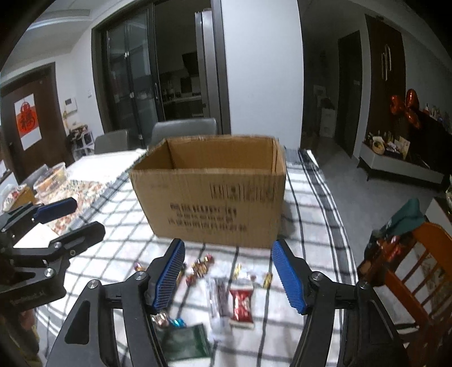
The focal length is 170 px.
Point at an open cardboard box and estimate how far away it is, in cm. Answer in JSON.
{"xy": [212, 195], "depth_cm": 23.0}
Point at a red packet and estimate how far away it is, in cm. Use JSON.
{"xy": [241, 309], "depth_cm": 19.2}
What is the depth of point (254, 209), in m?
0.233
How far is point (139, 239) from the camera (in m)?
0.321
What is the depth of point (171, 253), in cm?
9.3
